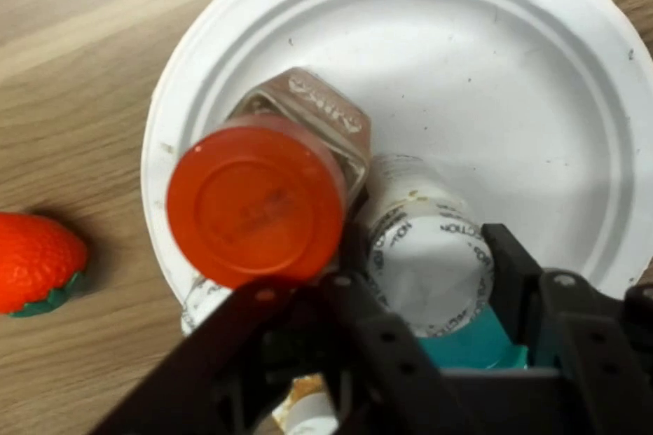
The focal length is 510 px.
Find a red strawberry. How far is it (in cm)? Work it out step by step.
Location: (23, 259)
Opposite edges: (14, 316), (38, 215)
Span in the image = √((38 - 14)² + (316 - 215)²) = 104 px
True span ≈ 4.4 cm
Depth = focal length × true span / span in the image = 510 × 4.4 / 104 = 21.6 cm
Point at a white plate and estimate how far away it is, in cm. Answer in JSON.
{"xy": [636, 112], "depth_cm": 19.6}
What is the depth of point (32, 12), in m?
0.21
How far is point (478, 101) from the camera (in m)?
0.22
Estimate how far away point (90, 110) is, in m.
0.23
